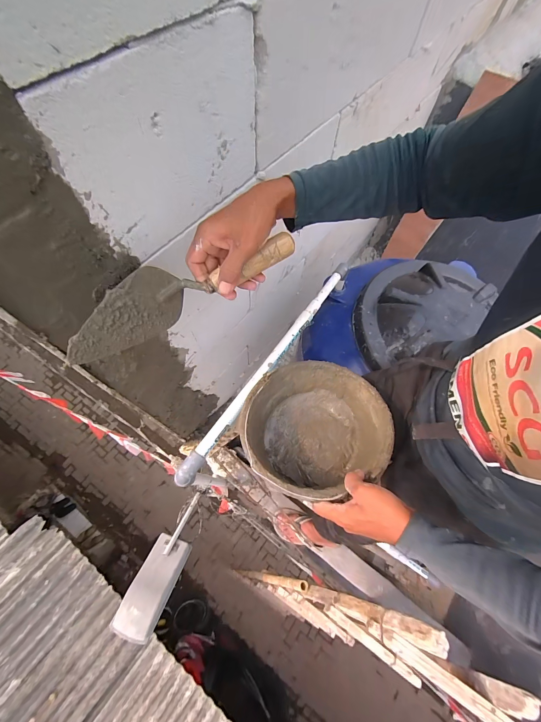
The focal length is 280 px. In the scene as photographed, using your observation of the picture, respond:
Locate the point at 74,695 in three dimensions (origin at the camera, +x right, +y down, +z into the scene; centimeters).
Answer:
(-100.1, 170.9, 145.6)

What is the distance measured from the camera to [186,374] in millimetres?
752

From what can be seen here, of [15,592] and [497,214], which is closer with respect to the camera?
[497,214]

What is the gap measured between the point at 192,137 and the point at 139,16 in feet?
0.362

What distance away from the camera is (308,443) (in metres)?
0.566

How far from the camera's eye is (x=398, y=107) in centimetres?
81.2

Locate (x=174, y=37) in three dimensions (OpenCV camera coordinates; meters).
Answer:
(-0.094, -0.316, 0.278)

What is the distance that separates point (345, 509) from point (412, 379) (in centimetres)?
29.9

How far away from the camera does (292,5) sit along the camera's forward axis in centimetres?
35.2

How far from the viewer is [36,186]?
0.855 feet

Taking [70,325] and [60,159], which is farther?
[70,325]

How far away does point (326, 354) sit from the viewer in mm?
789

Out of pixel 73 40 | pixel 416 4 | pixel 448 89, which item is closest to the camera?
pixel 73 40

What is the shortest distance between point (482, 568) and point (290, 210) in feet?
1.508

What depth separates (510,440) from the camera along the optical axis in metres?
0.267

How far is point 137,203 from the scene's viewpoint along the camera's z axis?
352mm

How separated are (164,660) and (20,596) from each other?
876 mm

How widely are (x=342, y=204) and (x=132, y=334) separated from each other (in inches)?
12.62

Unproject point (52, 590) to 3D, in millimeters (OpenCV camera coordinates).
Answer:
(-1239, 1301, 1618)

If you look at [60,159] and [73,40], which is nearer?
[73,40]

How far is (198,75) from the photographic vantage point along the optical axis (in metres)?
0.314

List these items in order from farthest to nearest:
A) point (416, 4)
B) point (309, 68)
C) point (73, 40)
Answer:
point (416, 4), point (309, 68), point (73, 40)

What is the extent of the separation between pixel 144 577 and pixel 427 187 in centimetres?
135.5
